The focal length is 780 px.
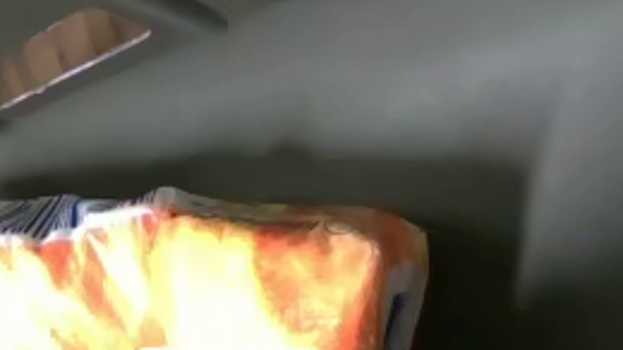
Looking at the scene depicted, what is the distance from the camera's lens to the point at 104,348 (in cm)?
8.6

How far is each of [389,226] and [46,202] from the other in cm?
4.1

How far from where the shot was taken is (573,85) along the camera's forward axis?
8.7 centimetres

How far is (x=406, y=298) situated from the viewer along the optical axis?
83 millimetres

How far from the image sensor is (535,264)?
90mm

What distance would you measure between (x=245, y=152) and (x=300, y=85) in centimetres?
1.2

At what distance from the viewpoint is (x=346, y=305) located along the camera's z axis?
0.074 meters

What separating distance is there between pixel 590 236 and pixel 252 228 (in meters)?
0.038

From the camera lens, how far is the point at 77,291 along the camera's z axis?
86 millimetres

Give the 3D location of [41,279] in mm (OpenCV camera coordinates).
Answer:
(-31, 12, 86)

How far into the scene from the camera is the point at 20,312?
0.290 feet

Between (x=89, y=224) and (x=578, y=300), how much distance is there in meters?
0.055

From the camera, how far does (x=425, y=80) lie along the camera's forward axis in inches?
3.61

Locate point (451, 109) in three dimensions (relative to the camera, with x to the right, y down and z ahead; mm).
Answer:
(16, -7, 91)

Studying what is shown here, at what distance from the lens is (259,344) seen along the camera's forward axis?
7.5 centimetres

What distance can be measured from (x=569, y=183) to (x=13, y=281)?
64 mm

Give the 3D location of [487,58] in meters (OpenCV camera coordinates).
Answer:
(0.020, -0.013, 0.089)

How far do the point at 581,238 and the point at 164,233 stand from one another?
0.150ft
